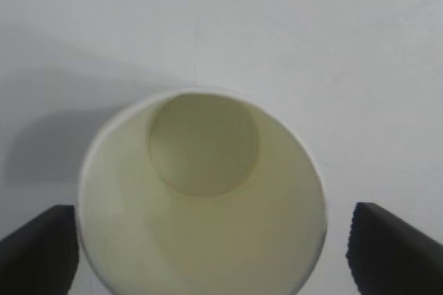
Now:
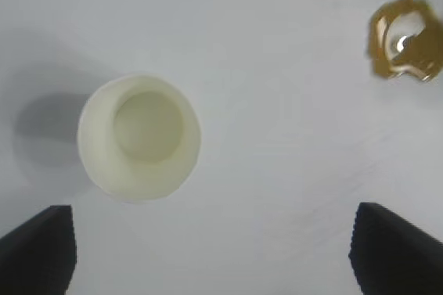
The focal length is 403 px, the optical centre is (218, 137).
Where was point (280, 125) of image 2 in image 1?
[409, 101]
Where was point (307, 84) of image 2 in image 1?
out of view
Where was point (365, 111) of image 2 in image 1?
out of view
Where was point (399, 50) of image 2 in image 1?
out of view
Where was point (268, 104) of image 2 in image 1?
[386, 70]
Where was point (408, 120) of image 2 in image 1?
out of view
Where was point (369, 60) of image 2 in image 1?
out of view
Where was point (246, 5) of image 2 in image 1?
out of view
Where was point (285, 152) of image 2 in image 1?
[419, 141]
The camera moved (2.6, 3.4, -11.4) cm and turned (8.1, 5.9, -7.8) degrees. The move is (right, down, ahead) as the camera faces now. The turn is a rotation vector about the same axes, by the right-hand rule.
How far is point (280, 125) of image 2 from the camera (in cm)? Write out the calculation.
In image 1: (409, 101)
Lens distortion: small
Without the rotation = (409, 101) rotated by (-8.1, -5.9, 7.8) degrees = (360, 181)
Shift in x = 360 - 280 = 80 px
Pixels from centre = 360 - 218 = 142 px
Depth = (focal length × move right - pixels from centre × move ahead) / shift = (403 × 2.6 - 142 × (-11.4)) / 80 = (1047.8 - (-1618.8)) / 80 = 2666.6 / 80 = 33.3 cm
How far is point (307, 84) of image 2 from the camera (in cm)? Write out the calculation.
In image 1: out of view, so can't triangulate
Depth by eye ≈ 33.9 cm
